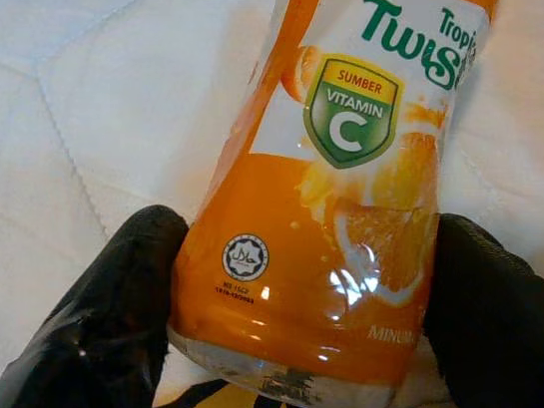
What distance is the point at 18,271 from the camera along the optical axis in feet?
0.404

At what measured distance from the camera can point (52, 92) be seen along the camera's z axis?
0.138m

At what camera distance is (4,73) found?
5.59 inches

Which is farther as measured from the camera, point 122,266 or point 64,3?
point 64,3

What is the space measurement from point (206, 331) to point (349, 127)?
0.045 m

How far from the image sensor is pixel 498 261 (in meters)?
0.073

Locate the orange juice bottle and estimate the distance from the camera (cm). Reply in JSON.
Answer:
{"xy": [350, 166], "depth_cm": 7.4}

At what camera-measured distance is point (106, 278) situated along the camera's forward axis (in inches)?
2.65

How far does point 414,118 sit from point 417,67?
0.034 ft

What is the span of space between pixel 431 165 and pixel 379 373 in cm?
4.0

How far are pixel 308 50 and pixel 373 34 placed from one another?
0.013 metres

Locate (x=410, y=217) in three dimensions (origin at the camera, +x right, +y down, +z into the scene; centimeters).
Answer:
(2.6, 0.3, 7.6)

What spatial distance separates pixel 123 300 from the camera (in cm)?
6.5

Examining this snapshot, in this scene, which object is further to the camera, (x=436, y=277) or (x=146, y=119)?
(x=146, y=119)

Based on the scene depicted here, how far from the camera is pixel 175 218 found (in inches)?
3.44

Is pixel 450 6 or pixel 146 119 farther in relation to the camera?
pixel 146 119

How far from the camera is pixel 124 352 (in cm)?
6.4

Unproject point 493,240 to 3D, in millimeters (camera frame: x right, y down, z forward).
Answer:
(44, 7, 81)
